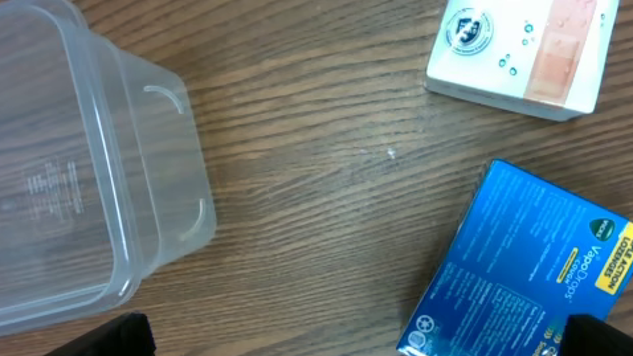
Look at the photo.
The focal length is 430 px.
Would you say the blue box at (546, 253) is left or right of the gripper?
right
Would the hand remain short of the blue box following a 20 cm forward move along its axis? Reply YES or NO.
NO
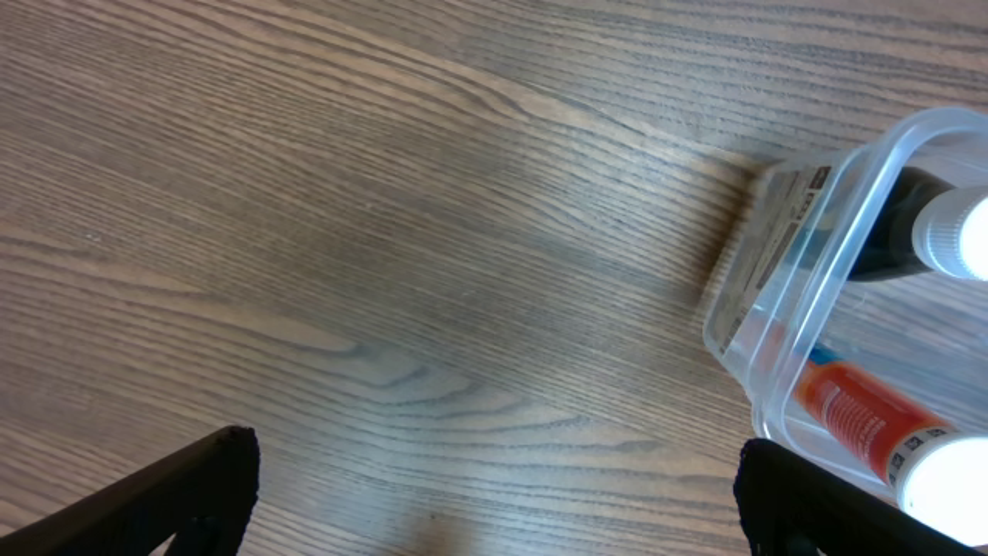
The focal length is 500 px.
Would you say the round white cap at (951, 221) is left or right of the gripper?
right
Would the hand remain short of the round white cap at (951, 221) following a 6 cm forward move along its axis? Reply YES or NO.
YES
